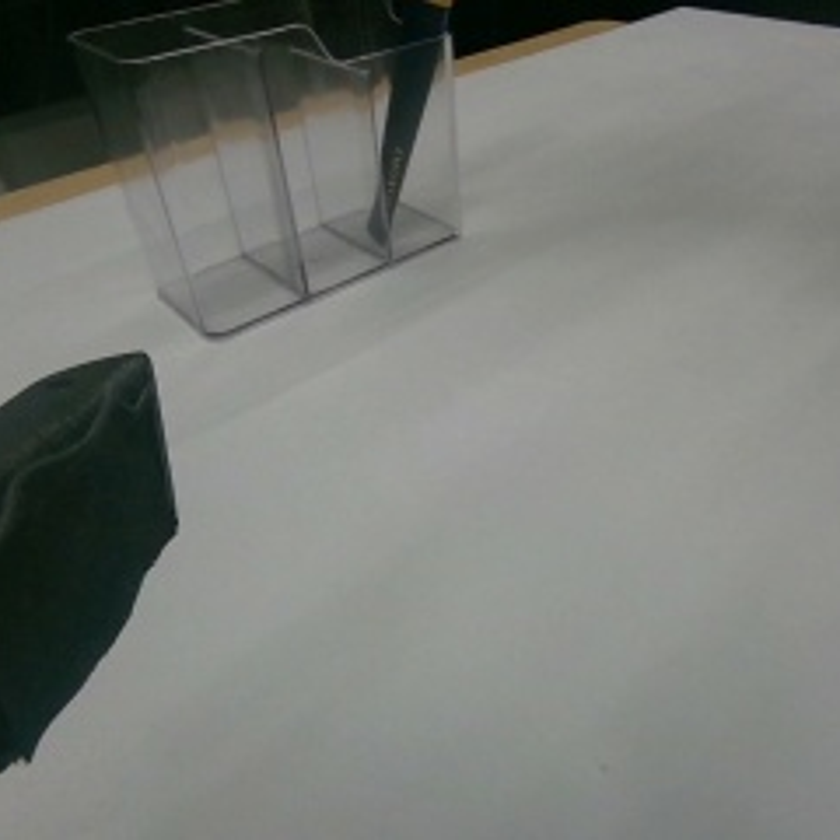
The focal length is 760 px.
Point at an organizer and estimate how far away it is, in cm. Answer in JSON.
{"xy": [239, 89], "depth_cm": 25.1}
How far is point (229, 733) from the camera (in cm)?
16.7
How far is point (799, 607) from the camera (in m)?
0.185
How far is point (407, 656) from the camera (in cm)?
18.0
